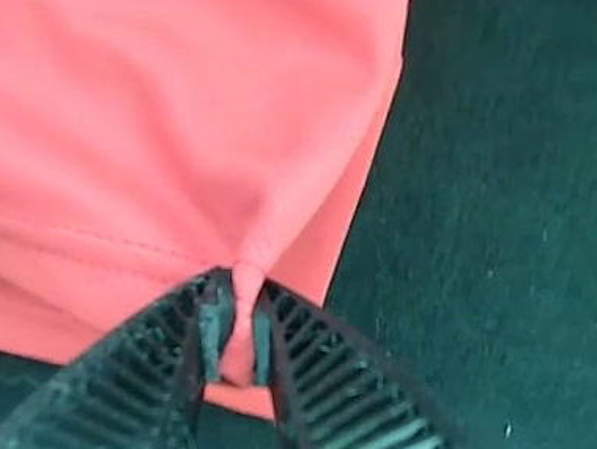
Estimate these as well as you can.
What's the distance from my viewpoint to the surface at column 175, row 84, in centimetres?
Close to 16.1 cm.

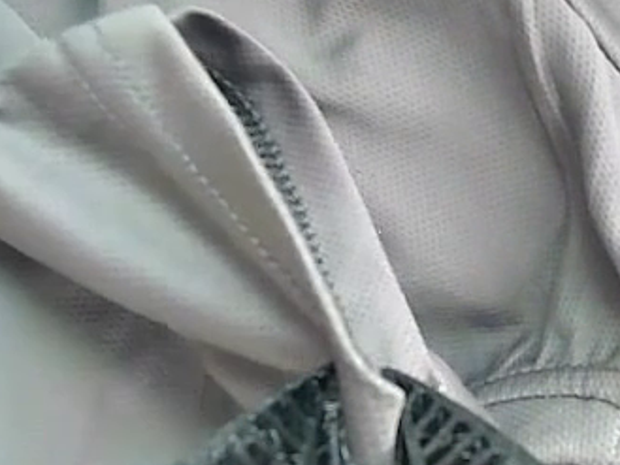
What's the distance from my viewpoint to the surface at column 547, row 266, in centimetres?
Close to 16.0 cm.

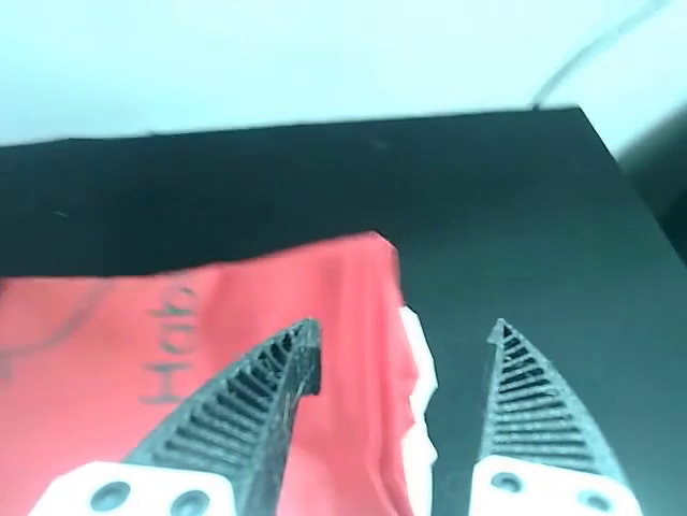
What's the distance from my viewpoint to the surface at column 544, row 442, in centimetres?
Close to 8.7 cm.

